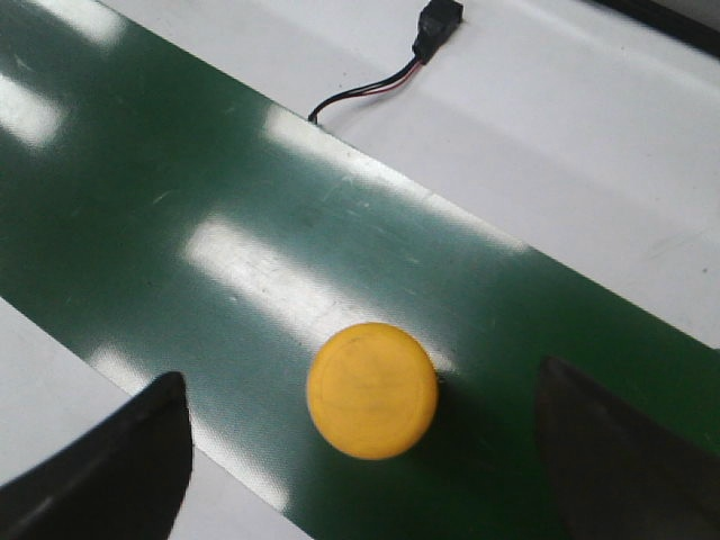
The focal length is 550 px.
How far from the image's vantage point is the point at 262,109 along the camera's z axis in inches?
10.37

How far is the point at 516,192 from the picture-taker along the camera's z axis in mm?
311

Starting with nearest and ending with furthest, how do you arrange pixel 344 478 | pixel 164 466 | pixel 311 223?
pixel 164 466 < pixel 344 478 < pixel 311 223

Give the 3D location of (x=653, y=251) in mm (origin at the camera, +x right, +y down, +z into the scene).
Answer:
(153, -4, 294)

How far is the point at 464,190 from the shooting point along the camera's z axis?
0.32 m

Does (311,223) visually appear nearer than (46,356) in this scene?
Yes

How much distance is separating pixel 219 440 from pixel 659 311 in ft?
0.74

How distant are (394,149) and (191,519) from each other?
22.8 centimetres

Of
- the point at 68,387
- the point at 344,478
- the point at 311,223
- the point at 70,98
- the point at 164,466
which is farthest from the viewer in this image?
the point at 68,387

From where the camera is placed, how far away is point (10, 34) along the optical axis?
0.941ft

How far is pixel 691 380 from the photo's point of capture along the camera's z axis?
0.21m

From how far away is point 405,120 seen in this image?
1.082 feet

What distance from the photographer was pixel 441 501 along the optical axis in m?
0.21

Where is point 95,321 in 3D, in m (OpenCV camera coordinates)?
(-0.120, 0.028, 0.247)

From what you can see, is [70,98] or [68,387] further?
[68,387]

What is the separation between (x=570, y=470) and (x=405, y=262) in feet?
0.47

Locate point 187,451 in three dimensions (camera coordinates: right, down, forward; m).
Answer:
(-0.035, 0.038, 0.110)

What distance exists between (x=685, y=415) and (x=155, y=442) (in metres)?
0.20

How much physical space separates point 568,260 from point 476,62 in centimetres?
13.2

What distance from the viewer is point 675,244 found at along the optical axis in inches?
11.58

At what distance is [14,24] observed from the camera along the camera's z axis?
0.945ft

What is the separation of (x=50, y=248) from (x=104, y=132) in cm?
6.1

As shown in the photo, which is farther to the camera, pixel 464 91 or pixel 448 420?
pixel 464 91
